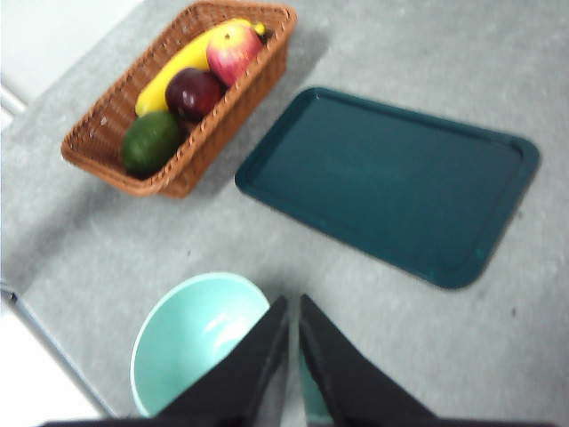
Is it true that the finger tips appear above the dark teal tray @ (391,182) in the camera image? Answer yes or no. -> no
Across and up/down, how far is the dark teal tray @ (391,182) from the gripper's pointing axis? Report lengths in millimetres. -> 96 right; 41 down
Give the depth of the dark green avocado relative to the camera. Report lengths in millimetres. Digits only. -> 445
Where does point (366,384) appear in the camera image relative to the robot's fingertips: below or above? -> below
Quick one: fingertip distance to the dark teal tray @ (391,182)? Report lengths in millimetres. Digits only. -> 285
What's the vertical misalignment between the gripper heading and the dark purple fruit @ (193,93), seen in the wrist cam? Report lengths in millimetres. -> 32 up
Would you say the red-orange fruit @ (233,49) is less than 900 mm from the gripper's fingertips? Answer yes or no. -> yes
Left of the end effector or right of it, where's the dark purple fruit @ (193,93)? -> left
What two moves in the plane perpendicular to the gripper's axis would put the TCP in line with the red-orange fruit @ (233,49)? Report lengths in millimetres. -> 68 left; 80 up
